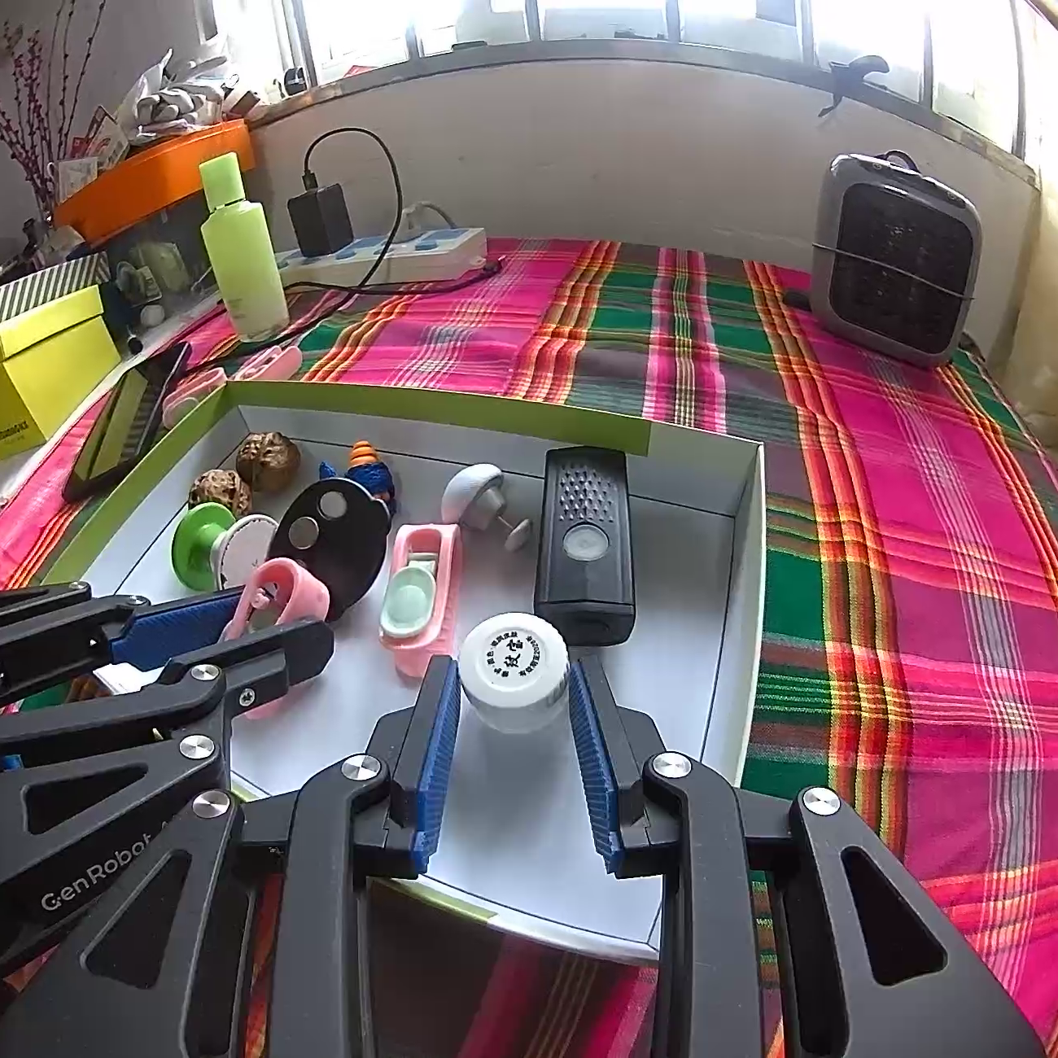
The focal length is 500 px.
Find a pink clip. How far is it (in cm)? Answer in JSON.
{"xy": [288, 589], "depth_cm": 13.9}
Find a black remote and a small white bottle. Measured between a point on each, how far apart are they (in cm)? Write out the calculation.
Black remote: at (587, 537), depth: about 14.2 cm
Small white bottle: at (513, 660), depth: about 11.8 cm
Difference across the image: about 3.6 cm
Depth difference = 14.2 - 11.8 = 2.4 cm
Straight-line distance = sqrt(difference across the image^2 + depth difference^2) = sqrt(3.6^2 + 2.4^2) = 4.3 cm
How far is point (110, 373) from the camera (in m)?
0.380
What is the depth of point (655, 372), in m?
0.235
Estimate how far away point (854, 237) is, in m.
0.209
